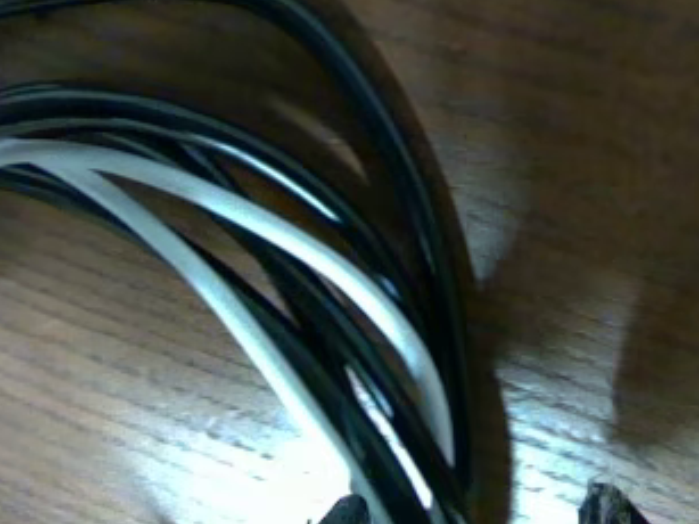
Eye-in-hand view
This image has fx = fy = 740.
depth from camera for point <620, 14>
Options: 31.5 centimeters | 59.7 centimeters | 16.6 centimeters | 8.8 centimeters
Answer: 8.8 centimeters
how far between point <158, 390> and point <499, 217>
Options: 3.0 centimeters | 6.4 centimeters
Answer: 6.4 centimeters
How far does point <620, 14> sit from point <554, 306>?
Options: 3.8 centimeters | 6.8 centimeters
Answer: 3.8 centimeters
